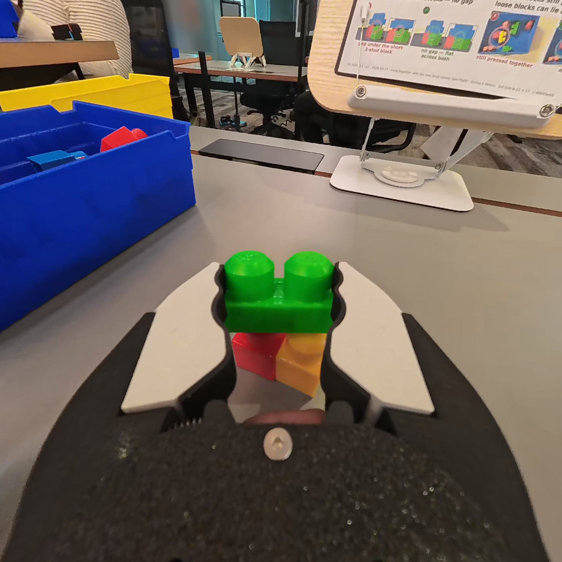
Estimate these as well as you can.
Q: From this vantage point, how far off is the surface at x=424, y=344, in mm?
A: That's 77 millimetres.
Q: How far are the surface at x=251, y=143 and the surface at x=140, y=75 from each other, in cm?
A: approx 29.0 centimetres
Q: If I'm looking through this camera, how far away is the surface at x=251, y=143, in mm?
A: 545 millimetres or so.
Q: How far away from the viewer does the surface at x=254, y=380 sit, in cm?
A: The depth is 17.7 centimetres.
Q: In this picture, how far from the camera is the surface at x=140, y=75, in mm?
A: Close to 532 millimetres.
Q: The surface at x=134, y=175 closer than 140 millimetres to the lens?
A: no
